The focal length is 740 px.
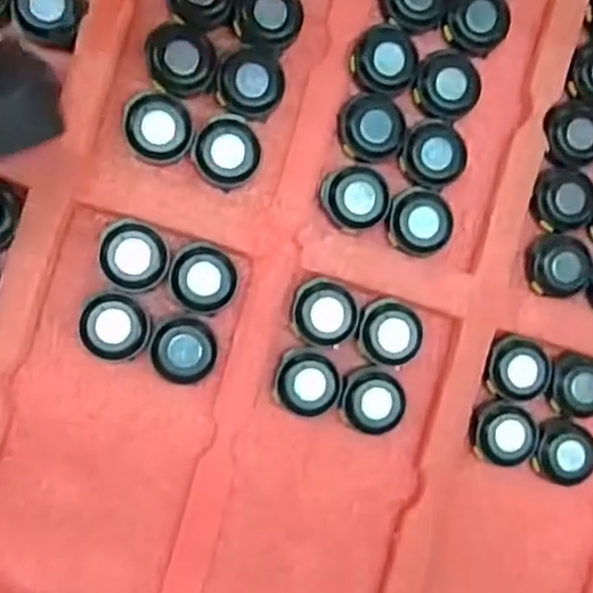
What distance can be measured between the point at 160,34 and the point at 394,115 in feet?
0.349

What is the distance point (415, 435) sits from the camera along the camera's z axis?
0.344 m

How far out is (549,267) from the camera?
337 mm

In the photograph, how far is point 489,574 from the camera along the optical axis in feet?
1.130

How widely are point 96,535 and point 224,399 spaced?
0.080m

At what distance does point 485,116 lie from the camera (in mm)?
350

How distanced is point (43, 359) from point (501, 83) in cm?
24.3

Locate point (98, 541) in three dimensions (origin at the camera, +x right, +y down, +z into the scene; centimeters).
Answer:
(-8.5, 10.6, 31.9)

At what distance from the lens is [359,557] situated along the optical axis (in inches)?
13.29

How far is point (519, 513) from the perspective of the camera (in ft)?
1.136

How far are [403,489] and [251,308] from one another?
110 mm

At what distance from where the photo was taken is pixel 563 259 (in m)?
0.338

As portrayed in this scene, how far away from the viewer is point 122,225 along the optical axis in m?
0.315

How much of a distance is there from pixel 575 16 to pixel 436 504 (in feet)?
0.771

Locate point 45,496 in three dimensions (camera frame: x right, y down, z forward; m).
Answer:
(-0.108, 0.086, 0.317)

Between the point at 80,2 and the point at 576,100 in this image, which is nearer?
the point at 80,2

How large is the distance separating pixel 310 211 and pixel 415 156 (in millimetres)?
53

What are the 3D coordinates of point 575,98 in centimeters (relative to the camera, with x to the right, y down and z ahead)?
(13.0, -9.3, 34.5)

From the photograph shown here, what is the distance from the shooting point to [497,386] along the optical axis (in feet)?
1.106
